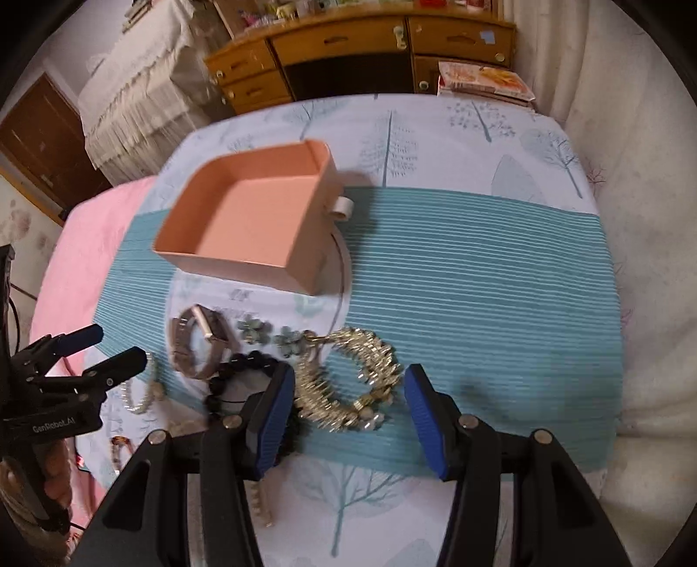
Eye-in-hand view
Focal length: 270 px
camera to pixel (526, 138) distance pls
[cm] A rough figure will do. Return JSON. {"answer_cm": 22}
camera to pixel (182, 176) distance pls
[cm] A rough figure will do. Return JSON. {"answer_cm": 34}
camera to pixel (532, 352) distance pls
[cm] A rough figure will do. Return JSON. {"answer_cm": 16}
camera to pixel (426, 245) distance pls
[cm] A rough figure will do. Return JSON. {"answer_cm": 20}
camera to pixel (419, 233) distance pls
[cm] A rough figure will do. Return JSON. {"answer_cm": 21}
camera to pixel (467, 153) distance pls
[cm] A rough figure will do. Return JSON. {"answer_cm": 23}
